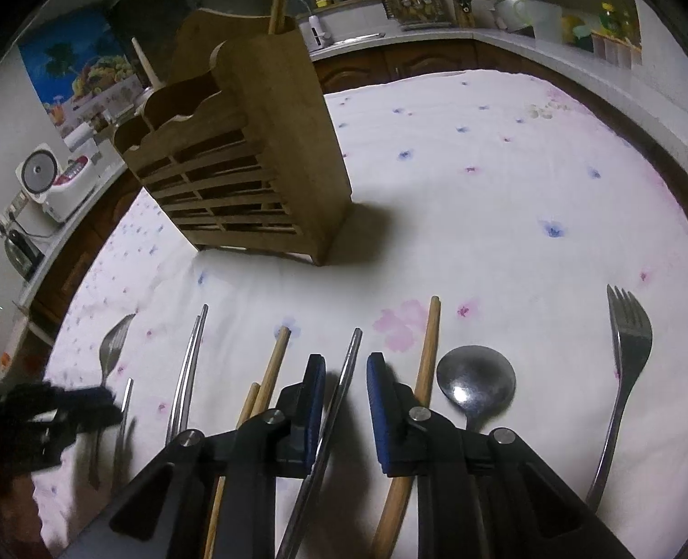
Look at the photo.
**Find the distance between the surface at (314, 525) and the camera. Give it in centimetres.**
Looks like 8.4 centimetres.

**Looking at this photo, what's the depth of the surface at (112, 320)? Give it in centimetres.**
21.7 centimetres, roughly.

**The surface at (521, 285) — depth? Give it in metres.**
Estimated at 0.123 metres.

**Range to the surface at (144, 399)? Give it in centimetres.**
It's 14.6 centimetres away.

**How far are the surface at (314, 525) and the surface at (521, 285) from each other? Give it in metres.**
Looks like 0.149 metres.

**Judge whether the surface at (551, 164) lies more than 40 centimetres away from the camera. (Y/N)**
N

